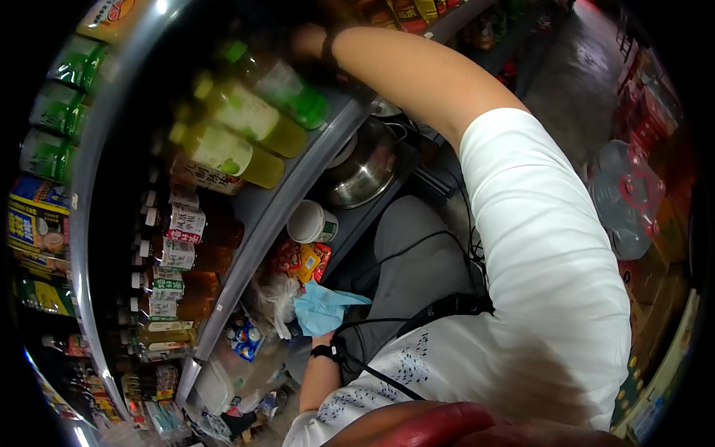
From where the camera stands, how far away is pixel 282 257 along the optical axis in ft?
2.498

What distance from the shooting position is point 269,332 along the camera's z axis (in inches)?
27.60

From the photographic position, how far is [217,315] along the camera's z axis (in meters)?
0.456

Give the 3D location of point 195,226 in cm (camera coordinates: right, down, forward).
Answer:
(-27.8, -1.9, 31.9)

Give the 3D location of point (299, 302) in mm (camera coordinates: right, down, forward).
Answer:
(-168, 186, 622)

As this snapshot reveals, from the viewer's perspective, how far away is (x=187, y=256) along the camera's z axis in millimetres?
329

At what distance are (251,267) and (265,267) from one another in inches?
12.65

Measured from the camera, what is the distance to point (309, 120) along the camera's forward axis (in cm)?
34.3

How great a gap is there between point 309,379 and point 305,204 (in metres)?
0.496

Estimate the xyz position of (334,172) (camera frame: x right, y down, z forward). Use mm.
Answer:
(-73, -200, 694)

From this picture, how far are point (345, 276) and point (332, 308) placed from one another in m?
0.398

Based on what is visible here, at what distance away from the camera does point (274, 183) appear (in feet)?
1.276

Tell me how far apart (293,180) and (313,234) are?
0.264 metres

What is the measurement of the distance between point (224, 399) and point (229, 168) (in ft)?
2.476

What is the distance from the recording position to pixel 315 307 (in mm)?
627

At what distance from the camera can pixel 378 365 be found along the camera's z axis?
324 millimetres

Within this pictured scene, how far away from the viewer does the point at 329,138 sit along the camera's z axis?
1.197 feet
